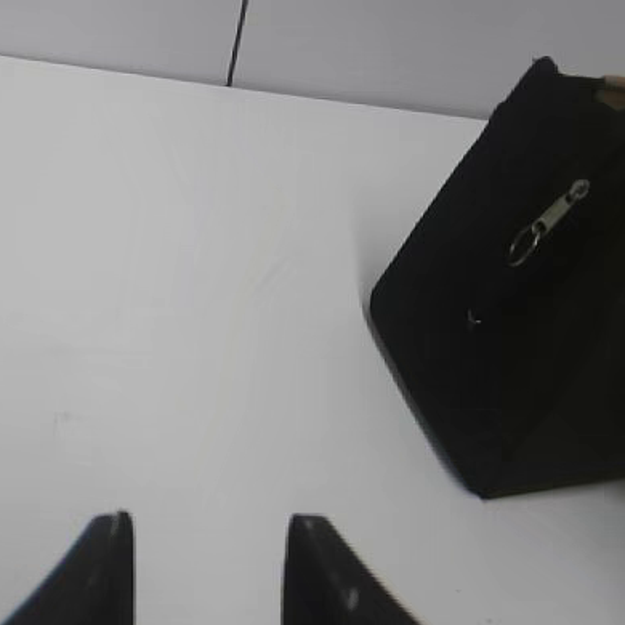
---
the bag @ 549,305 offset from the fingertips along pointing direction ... 241 mm
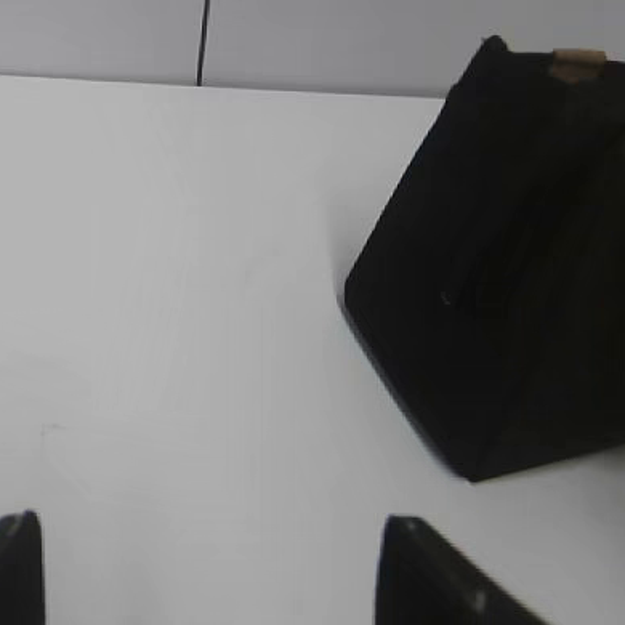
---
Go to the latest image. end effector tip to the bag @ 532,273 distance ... 280 mm
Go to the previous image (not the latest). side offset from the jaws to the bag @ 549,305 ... right 153 mm
